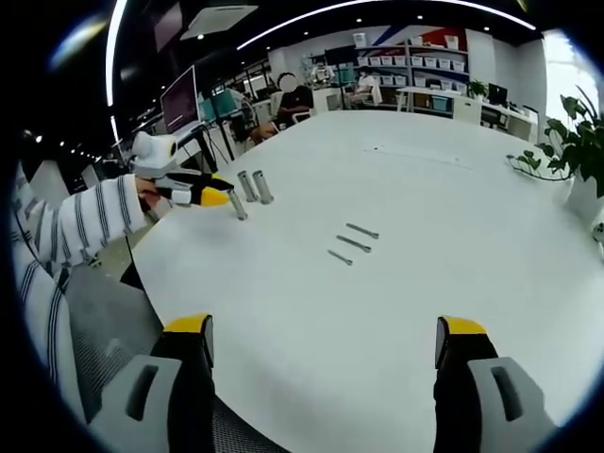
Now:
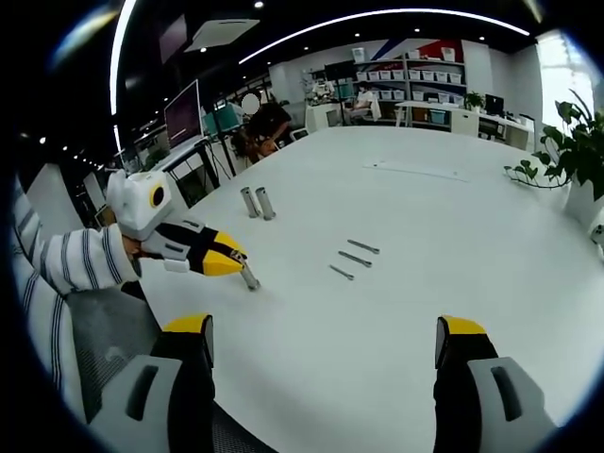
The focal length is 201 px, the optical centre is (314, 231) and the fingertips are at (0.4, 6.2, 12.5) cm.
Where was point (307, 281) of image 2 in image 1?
[304, 267]
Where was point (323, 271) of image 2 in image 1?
[321, 257]
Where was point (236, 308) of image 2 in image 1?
[233, 292]
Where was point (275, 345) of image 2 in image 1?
[272, 332]
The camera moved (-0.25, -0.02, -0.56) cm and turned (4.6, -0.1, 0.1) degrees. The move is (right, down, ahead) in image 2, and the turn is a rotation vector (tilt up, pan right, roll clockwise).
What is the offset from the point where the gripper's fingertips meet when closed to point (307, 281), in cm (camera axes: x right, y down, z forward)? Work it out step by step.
In image 1: (304, 267)
Lens distortion: small
With the camera's turn undone = (304, 267) rotated by (-4.6, 0.1, -0.1) degrees = (304, 284)
Shift in x = 304 − 307 = -3 px, too small to triangulate
Depth ≈ 25.2 cm
Right of the camera ≈ -1.0 cm
Down from the camera ≈ 6.5 cm
Offset = (right, down, depth) − fingertips = (-1.0, 6.5, 25.2) − (0.4, 6.2, 12.5) = (-1.4, 0.3, 12.7) cm
Between the fingers? no
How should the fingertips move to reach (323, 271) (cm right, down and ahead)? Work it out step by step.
In image 1: (321, 257)
Lens distortion: small
With the camera's turn undone = (321, 257) rotated by (-4.6, 0.1, -0.1) degrees = (322, 274)
Shift in y = 274 − 271 = 3 px, too small to triangulate
Depth ≈ 25.9 cm
Right of the camera ≈ 1.1 cm
Down from the camera ≈ 5.4 cm
Offset = (right, down, depth) − fingertips = (1.1, 5.4, 25.9) − (0.4, 6.2, 12.5) = (0.7, -0.8, 13.4) cm
Between the fingers? no
